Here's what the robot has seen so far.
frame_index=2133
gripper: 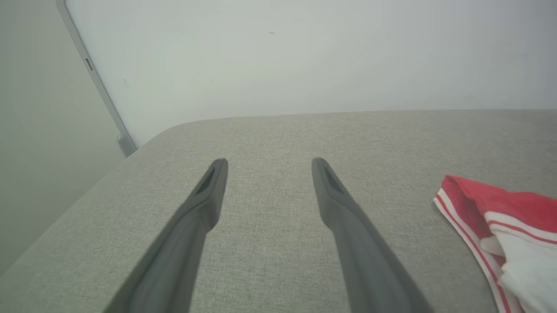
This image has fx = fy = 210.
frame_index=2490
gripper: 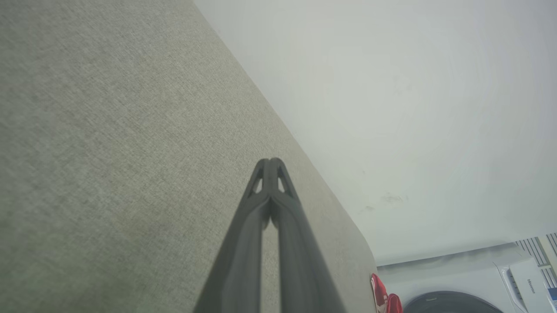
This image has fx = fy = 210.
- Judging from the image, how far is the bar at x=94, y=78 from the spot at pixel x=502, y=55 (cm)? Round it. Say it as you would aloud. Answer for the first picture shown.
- One hundred twenty-four centimetres.
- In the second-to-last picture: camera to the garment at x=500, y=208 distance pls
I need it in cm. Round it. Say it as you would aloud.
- Seventeen centimetres.
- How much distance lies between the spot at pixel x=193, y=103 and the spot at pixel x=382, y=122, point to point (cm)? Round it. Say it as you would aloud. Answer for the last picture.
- Sixty centimetres.
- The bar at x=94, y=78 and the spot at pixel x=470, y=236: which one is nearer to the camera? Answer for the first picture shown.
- The spot at pixel x=470, y=236.
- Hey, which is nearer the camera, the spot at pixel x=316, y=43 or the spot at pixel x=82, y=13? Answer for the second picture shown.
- The spot at pixel x=82, y=13.
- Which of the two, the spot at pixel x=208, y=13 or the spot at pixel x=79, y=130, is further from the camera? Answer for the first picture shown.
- The spot at pixel x=79, y=130.
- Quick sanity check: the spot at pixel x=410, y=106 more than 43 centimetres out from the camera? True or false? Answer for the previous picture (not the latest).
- True.
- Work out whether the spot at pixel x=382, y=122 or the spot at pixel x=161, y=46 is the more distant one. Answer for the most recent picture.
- The spot at pixel x=382, y=122.
